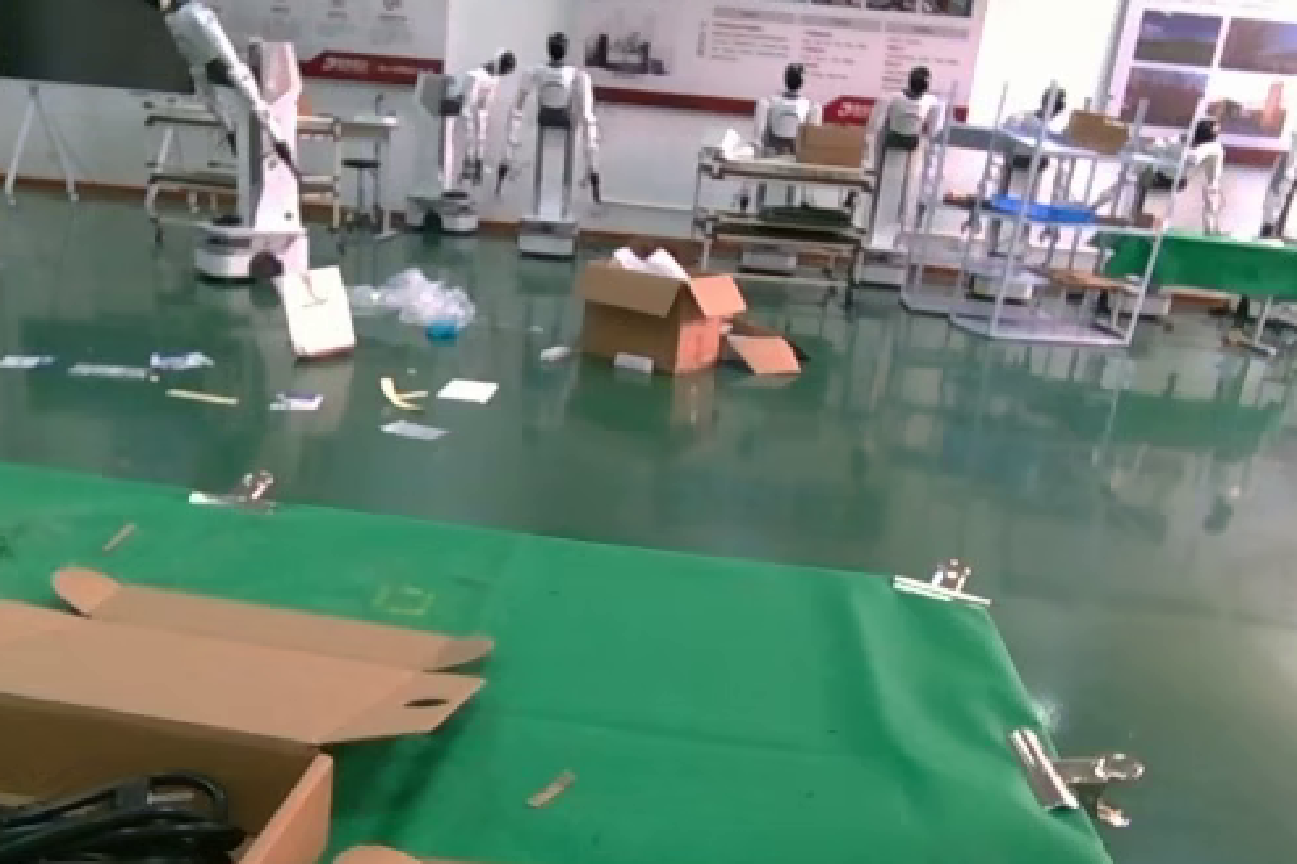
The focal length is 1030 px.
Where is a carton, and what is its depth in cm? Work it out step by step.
Position in the image: (639, 313)
Endpoints: (583, 310), (721, 328)
Size in pixels = sqrt((721 - 583)^2 + (328 - 310)^2) = 139 px
Real size: about 64.3 cm
Distance from the camera = focal length * real size / size in pixels = 1030 * 64.3 / 139 = 476.5 cm
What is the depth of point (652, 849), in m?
0.516
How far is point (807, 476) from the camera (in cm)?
357.5
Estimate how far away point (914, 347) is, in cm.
543.8
